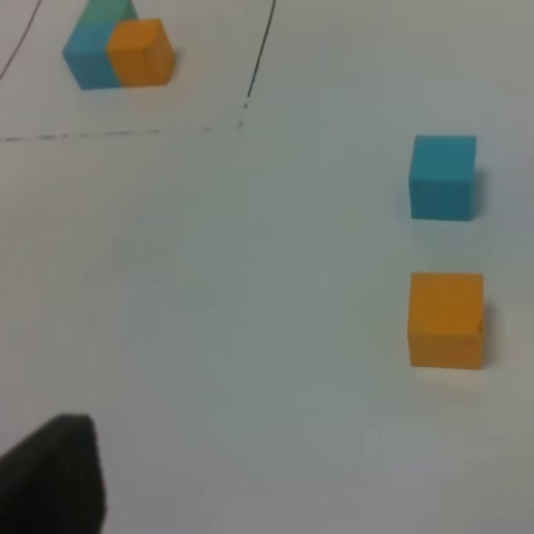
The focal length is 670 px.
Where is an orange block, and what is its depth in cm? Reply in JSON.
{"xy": [446, 300], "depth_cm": 35.9}
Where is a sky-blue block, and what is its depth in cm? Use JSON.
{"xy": [442, 180], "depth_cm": 40.8}
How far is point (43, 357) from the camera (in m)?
0.417
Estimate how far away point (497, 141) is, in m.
0.466
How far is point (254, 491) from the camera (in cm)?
34.6
